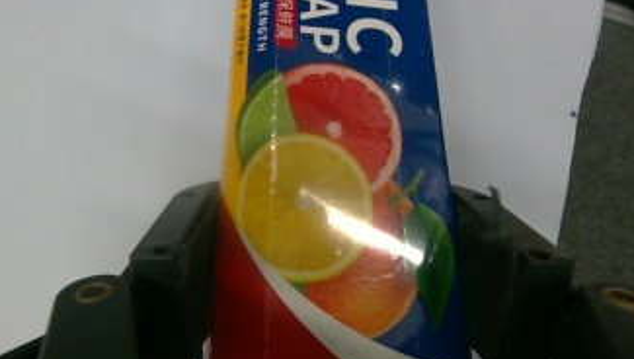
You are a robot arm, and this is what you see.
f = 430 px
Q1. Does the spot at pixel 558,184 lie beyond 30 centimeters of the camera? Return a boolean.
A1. False

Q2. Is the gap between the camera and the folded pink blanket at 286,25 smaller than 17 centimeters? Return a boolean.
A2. Not in the image.

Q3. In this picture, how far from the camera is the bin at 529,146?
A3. Bin not visible.

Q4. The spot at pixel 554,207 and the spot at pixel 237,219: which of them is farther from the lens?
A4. The spot at pixel 554,207.

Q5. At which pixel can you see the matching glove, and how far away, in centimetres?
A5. Not in the image.

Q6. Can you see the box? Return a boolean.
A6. True

